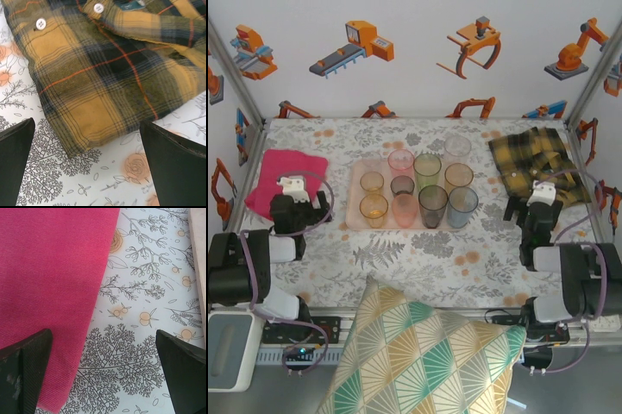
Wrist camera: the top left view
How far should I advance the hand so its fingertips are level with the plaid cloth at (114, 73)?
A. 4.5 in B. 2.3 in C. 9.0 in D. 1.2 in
B
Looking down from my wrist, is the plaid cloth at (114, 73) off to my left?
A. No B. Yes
A
